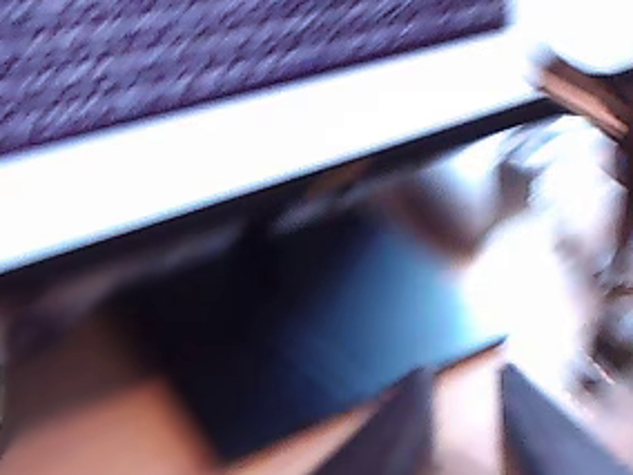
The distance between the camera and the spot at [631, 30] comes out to 58.2 cm.
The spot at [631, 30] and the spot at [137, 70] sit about 30.0 cm from each other.
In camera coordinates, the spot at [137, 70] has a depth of 45.3 cm.
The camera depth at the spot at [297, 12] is 47.6 cm.
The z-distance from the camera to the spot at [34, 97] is 43.9 cm.
